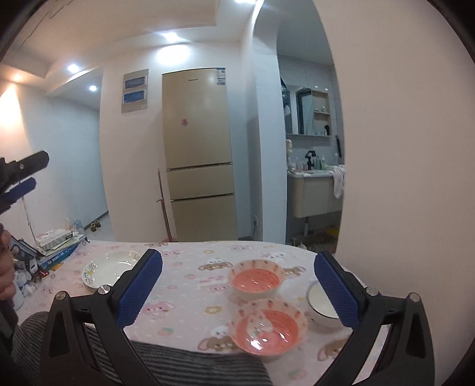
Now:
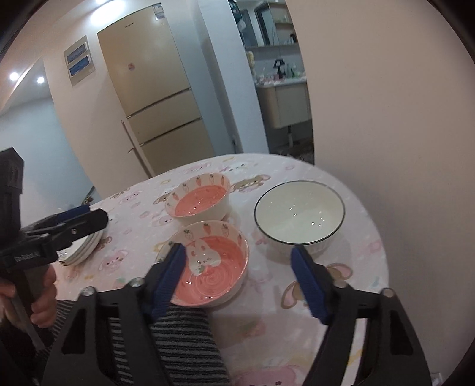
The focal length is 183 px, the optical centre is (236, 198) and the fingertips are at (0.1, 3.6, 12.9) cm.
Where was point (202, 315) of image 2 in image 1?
[260, 364]
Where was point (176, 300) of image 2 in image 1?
[241, 350]
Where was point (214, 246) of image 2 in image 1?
[270, 317]
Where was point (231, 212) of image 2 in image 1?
[275, 293]
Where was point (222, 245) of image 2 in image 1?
[278, 317]
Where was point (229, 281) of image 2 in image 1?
[281, 342]
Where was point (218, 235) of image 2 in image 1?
[277, 310]
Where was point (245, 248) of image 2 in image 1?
[303, 321]
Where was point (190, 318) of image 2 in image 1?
[253, 366]
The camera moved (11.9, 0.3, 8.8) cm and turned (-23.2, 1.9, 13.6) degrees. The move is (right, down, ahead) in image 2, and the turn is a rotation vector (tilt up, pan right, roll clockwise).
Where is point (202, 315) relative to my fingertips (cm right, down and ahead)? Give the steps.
Same point in image 1: (260, 364)
Lens distortion: too large to triangulate
Depth by eye ≈ 18.6 cm
Right of the camera ≈ -4.1 cm
Down from the camera ≈ 14.2 cm
Offset = (right, down, depth) − fingertips = (-4.1, 14.2, 18.6) − (0.1, 3.6, 12.9) = (-4.2, 10.6, 5.7) cm
If I closed now, would that point be between the fingertips? no
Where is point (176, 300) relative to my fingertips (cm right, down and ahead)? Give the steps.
Same point in image 1: (241, 350)
Lens distortion: too large to triangulate
Depth by eye ≈ 16.6 cm
Right of the camera ≈ -6.5 cm
Down from the camera ≈ 11.0 cm
Offset = (right, down, depth) − fingertips = (-6.5, 11.0, 16.6) − (0.1, 3.6, 12.9) = (-6.6, 7.4, 3.7) cm
If I closed now, would that point be between the fingertips? no
